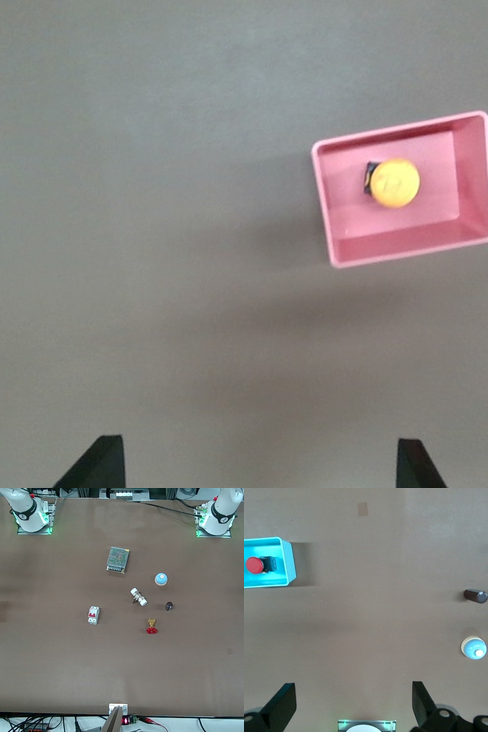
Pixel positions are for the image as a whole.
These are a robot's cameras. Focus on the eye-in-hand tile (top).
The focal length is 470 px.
Query: Would the hand remain short of the pink bin at [473, 185] following a 43 cm forward move along its axis? Answer yes or no.
Result: no
Query: On which side, left or right, of the fingers is the pink bin at [473, 185]? Tell me briefly.
Result: Right!
